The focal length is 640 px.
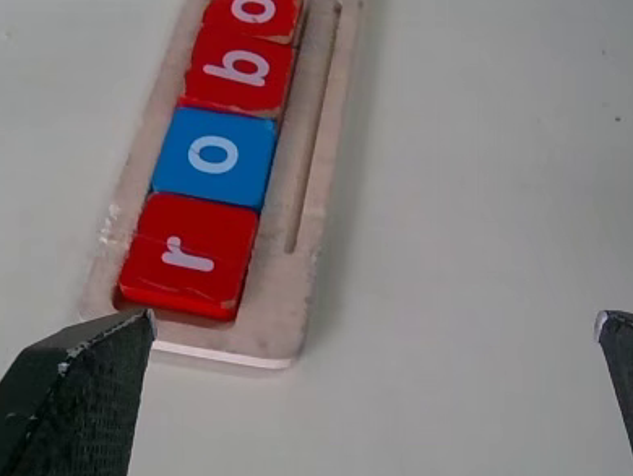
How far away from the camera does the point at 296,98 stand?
0.21 metres

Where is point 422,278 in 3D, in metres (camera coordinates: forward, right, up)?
(0.182, 0.030, -0.012)

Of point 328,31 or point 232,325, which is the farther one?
point 328,31

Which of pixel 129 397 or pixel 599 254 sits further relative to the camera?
pixel 599 254

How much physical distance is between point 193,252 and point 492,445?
91mm

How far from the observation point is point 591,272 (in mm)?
187

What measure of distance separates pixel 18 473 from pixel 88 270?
116 millimetres

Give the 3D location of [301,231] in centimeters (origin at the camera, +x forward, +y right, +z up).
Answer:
(18.2, -0.4, 0.2)

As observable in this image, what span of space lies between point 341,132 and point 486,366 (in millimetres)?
84

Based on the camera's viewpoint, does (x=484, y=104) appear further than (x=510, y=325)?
Yes

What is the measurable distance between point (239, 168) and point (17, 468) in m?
0.13

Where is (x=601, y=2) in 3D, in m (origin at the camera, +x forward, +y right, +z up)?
(0.252, 0.110, 0.091)

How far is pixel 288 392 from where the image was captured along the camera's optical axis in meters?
0.16

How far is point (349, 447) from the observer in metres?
0.16

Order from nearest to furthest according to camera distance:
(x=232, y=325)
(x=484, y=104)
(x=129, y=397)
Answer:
(x=129, y=397)
(x=232, y=325)
(x=484, y=104)

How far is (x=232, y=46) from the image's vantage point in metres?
0.21

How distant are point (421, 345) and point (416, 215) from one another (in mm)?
41

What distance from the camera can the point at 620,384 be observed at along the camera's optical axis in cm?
9.2

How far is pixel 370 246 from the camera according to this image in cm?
18.5

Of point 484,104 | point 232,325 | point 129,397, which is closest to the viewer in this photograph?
point 129,397

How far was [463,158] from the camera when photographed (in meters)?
0.20

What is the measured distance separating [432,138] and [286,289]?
2.88 inches

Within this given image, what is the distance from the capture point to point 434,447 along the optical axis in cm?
15.7
